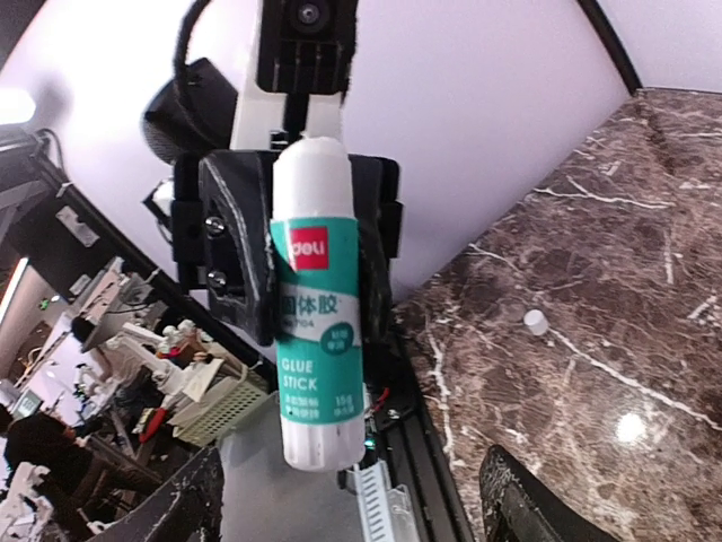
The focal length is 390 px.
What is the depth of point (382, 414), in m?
0.51
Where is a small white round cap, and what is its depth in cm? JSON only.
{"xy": [535, 321], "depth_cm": 42.1}
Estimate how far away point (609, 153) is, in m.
0.54
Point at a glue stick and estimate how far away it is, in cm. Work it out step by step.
Location: (314, 230)
Endpoints: (281, 306), (358, 302)
Apparent size = sqrt((358 - 281)^2 + (306 - 302)^2) = 77 px
Physical size ≈ 1.9 cm
Depth = focal length * physical size / apparent size = 390 * 1.9 / 77 = 9.6 cm
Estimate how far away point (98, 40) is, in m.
0.51
